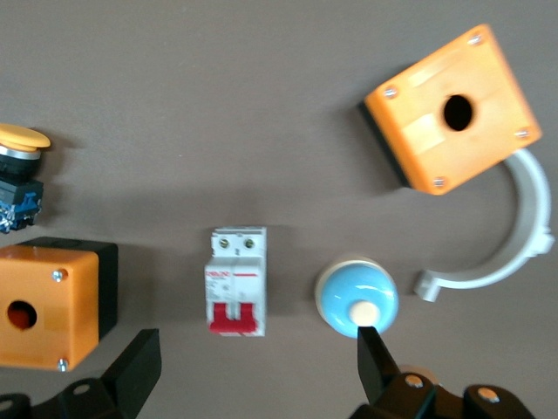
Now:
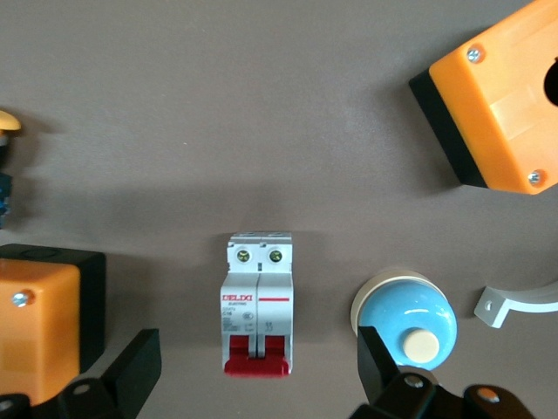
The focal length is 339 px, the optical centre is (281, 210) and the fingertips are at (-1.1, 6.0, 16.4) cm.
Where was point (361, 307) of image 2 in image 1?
[322, 286]
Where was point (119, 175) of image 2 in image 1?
[127, 181]
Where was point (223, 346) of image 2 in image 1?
[208, 310]
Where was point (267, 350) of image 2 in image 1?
[241, 313]
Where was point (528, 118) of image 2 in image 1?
[432, 138]
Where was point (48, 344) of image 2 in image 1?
[77, 311]
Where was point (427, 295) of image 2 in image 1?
[374, 275]
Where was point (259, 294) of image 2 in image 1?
[234, 271]
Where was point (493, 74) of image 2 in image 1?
[403, 106]
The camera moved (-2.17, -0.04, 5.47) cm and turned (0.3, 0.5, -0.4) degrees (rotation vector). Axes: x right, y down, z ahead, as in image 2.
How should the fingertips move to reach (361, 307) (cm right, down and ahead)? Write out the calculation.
Match in image 1: (322, 286)
Lens distortion: small
Corrected for the turn = (322, 286) rotated by (-0.3, -0.5, 0.4) degrees = (319, 288)
Parallax in x = 319 − 361 = -42 px
Pixels from centre = 319 − 281 = 38 px
Depth = (focal length × move right − pixels from centre × move ahead) / parallax = (339 × (-2.17) − 38 × 5.47) / (-42) = (-735.63 − 207.86) / (-42) = -943.49 / (-42) = 22.5 cm
Right of the camera = (x − centre x) × depth / focal length = (361 − 281) × 22.5 / 339 = 5.3 cm
Down from the camera = (y − centre y) × depth / focal length = (307 − 210) × 22.5 / 339 = 6.4 cm
From the fingertips = (right, down, depth) − fingertips = (5.3, 6.4, 22.5) − (-1.1, 6.0, 16.4) = (6.4, 0.4, 6.1) cm
Is that point where the fingertips would close? no
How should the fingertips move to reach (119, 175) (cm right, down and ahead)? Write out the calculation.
Match in image 1: (127, 181)
Lens distortion: small
Corrected for the turn = (127, 181) rotated by (-0.3, -0.5, 0.4) degrees = (124, 182)
Parallax in y = 182 − 175 = 7 px, too small to triangulate
Depth by eye ≈ 22.0 cm
Right of the camera = (x − centre x) × depth / focal length = (119 − 281) × 22.0 / 339 = -10.5 cm
Down from the camera = (y − centre y) × depth / focal length = (175 − 210) × 22.0 / 339 = -2.3 cm
From the fingertips = (right, down, depth) − fingertips = (-10.5, -2.3, 22.0) − (-1.1, 6.0, 16.4) = (-9.4, -8.3, 5.6) cm
Is that point where the fingertips would close? no
